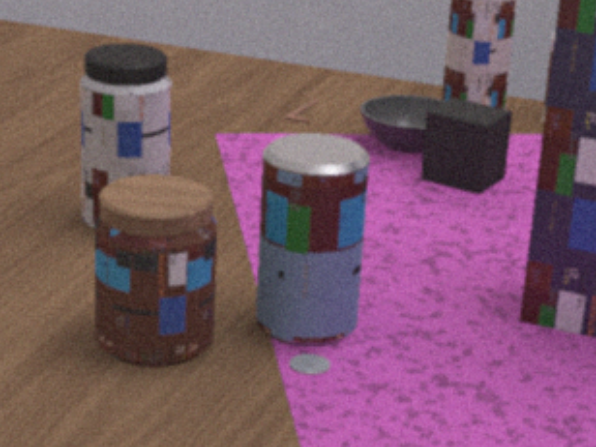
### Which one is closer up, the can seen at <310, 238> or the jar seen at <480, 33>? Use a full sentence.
In the depth comparison of the can seen at <310, 238> and the jar seen at <480, 33>, the closer one is the can.

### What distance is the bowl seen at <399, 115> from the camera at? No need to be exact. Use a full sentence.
The image puts the bowl seen at <399, 115> at a depth of 134 cm.

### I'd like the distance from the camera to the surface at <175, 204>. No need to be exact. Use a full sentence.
The camera depth at the surface at <175, 204> is 89 cm.

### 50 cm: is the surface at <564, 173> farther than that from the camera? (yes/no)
Yes

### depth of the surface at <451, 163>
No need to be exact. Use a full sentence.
Relative to the camera, the surface at <451, 163> sits at a depth of 121 cm.

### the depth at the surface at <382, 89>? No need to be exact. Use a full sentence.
Measured from the camera, the surface at <382, 89> is 146 cm away.

